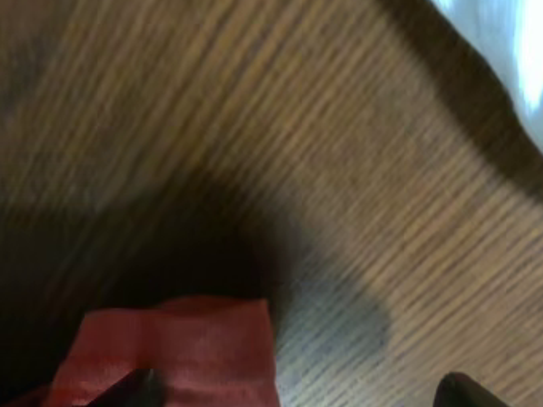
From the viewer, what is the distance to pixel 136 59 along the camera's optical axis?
8.7 centimetres

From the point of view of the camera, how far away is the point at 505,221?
93 millimetres

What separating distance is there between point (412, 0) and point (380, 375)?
0.078 metres

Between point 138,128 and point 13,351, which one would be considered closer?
point 138,128

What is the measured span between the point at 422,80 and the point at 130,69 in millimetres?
48

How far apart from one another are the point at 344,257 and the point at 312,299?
12 millimetres

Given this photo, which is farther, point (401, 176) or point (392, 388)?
point (392, 388)

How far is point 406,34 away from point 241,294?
0.195ft

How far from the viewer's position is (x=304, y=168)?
9.2 centimetres

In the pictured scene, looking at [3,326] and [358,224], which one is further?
[3,326]

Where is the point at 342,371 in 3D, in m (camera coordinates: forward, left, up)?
(0.115, -0.016, -0.037)

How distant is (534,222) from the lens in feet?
0.302

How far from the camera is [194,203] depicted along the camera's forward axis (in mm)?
98

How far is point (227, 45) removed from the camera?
0.275 feet

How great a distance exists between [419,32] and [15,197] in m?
0.080

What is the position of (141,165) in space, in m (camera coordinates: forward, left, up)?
(0.096, 0.024, 0.007)

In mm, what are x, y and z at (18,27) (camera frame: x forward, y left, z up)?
(86, 41, 29)

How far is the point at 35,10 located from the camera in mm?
85

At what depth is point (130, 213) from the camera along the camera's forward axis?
0.101m

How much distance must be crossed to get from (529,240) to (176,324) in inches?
2.64

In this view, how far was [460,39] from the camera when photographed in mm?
79
